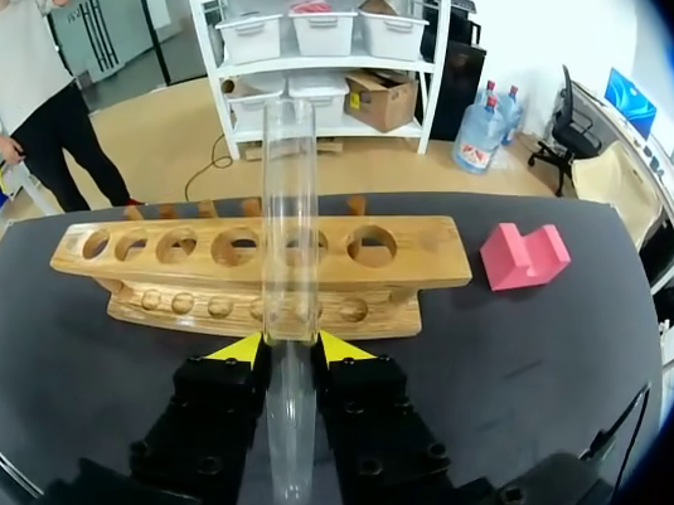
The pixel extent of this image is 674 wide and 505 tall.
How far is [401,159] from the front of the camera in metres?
1.469

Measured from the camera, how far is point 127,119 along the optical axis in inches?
74.25

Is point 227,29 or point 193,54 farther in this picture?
point 193,54

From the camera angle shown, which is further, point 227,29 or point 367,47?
point 367,47

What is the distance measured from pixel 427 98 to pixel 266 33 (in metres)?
0.914

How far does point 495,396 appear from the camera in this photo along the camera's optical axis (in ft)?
0.497

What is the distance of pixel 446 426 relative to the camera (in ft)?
0.465

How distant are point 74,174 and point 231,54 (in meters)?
1.967

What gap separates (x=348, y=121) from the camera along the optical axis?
53.92 inches

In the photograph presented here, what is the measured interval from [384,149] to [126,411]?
1.638 meters

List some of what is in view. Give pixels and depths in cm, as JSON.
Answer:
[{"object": "wooden rack", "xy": [423, 275], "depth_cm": 10.7}, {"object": "cardboard box", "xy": [382, 98], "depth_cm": 117.1}]

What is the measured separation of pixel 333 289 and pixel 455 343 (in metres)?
0.125

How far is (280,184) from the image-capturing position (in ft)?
0.315

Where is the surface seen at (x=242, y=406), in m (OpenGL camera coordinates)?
(-0.026, -0.046, -0.065)

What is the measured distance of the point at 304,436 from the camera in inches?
3.45

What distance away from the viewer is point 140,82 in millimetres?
2128

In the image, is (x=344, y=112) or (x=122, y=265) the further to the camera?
(x=344, y=112)

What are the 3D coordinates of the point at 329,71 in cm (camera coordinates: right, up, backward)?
(-0.9, 103.5, -127.3)
